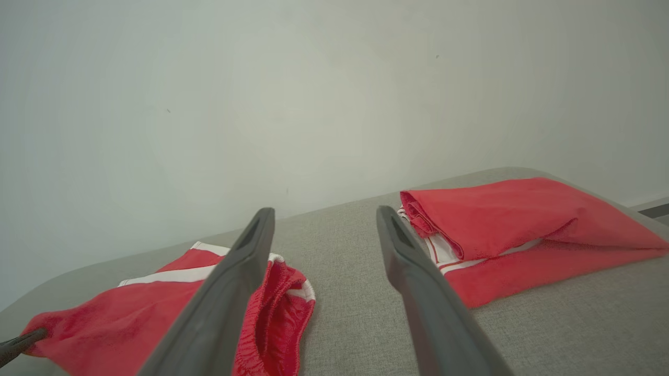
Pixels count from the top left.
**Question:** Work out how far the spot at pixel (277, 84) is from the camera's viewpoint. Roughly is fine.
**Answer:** 53cm.

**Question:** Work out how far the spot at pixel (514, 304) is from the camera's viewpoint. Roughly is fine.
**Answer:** 21cm.

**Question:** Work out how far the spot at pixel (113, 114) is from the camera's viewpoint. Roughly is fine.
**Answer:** 55cm.

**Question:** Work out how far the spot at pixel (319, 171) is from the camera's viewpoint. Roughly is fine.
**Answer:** 60cm.

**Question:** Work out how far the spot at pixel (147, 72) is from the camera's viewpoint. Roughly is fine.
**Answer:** 52cm.

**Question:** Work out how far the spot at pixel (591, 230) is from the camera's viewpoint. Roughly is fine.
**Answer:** 22cm.

